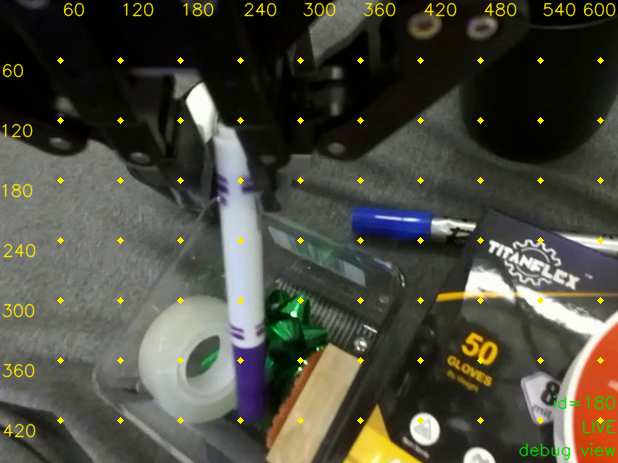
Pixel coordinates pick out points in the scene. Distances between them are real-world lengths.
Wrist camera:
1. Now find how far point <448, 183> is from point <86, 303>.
239 millimetres
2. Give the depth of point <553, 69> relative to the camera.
217 millimetres
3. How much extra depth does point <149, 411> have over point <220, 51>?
178 millimetres
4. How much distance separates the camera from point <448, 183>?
280 millimetres
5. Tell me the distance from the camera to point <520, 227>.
206 millimetres
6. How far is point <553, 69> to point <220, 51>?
193 millimetres
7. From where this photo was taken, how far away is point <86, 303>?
305 millimetres
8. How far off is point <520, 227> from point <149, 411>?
211 millimetres
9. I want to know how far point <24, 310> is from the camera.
314 millimetres
